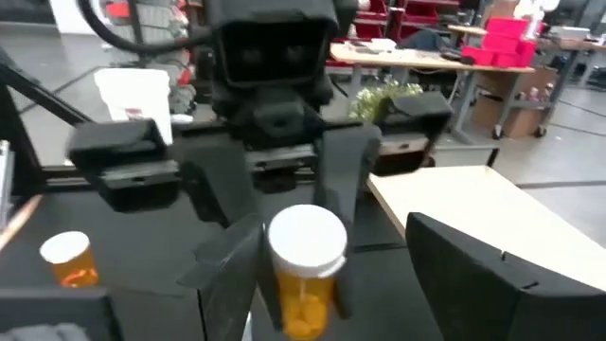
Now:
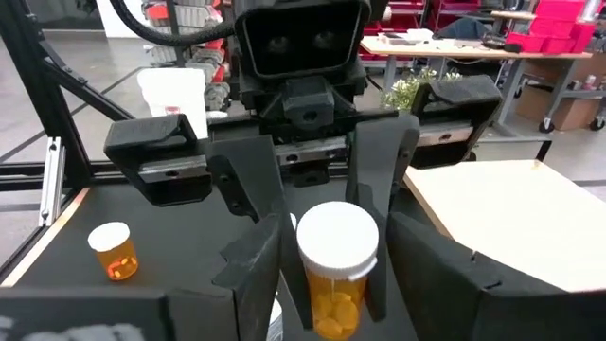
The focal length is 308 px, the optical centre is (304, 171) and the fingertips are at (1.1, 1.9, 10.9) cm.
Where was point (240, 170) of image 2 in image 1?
[211, 176]
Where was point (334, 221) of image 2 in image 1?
[303, 222]
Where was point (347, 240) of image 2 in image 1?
[316, 239]
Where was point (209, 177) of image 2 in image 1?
[177, 183]
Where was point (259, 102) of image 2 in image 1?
[230, 110]
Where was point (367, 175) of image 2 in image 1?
[334, 181]
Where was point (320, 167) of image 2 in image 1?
[288, 173]
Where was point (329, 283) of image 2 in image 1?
[299, 281]
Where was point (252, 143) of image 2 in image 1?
[223, 149]
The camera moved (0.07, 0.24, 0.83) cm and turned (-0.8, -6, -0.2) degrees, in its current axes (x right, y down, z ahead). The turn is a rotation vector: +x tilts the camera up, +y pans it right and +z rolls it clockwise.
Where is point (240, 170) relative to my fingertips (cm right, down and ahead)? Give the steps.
Same point in image 1: (211, 176)
Lens distortion: small
Without the rotation = (211, 176) rotated by (0.8, 6, 0.2) degrees = (245, 171)
Shift in x = 245 - 240 = 5 px, too small to triangulate
Depth ~ 12.4 cm
Right of the camera = (x - centre x) * depth / focal length = (240 - 304) * 12.4 / 308 = -2.6 cm
Down from the camera = (y - centre y) * depth / focal length = (170 - 171) * 12.4 / 308 = 0.0 cm
From the fingertips = (right, down, depth) - fingertips = (-2.6, 0.0, 12.4) - (1.1, 1.9, 10.9) = (-3.7, -1.9, 1.5) cm
Is that point where the fingertips would close? no
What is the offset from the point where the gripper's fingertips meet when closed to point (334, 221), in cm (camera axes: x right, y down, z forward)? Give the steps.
Same point in image 1: (303, 222)
Lens distortion: small
Without the rotation = (303, 222) rotated by (0.8, 6, 0.2) degrees = (335, 218)
Shift in y = 218 - 221 = -3 px, too small to triangulate
Depth ~ 10.3 cm
Right of the camera = (x - centre x) * depth / focal length = (334 - 304) * 10.3 / 308 = 1.0 cm
Down from the camera = (y - centre y) * depth / focal length = (221 - 171) * 10.3 / 308 = 1.7 cm
From the fingertips = (right, down, depth) - fingertips = (1.0, 1.7, 10.3) - (1.1, 1.9, 10.9) = (-0.1, -0.2, -0.6) cm
Is that point where the fingertips would close? yes
